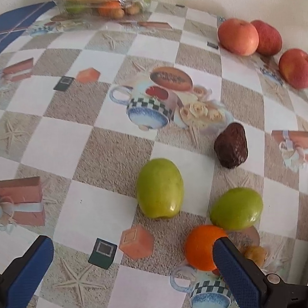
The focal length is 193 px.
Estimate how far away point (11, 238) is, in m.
0.157
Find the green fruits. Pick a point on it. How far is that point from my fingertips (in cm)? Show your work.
Where the fingertips would meet: pixel (130, 230), depth ≈ 13.1 cm
Green fruits: pixel (160, 188), depth ≈ 13.7 cm
Ahead = object depth − fingertip depth = 13.7 − 13.1 = 0.6 cm
Right of the fingertips ≈ 2.1 cm
Down from the fingertips ≈ -2.9 cm
Distance = √(ahead² + right² + down²) = √(0.6² + 2.1² + (-2.9)²) = 3.6 cm
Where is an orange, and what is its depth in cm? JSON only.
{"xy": [202, 250], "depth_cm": 13.1}
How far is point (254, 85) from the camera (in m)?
0.206
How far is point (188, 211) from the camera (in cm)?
16.7
